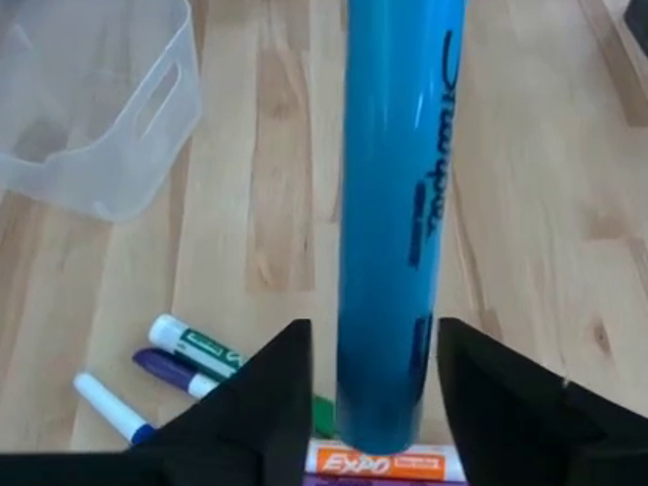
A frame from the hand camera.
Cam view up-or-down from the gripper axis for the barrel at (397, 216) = Up
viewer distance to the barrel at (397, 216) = 7.8 cm
